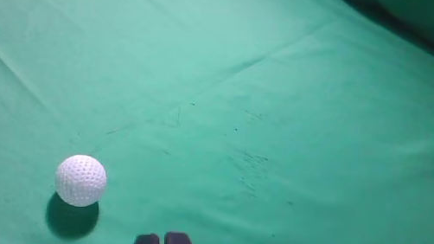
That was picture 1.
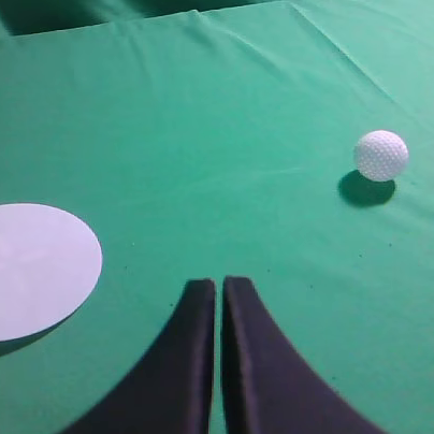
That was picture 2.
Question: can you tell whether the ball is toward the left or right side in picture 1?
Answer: Left.

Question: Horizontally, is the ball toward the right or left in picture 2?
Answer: Right.

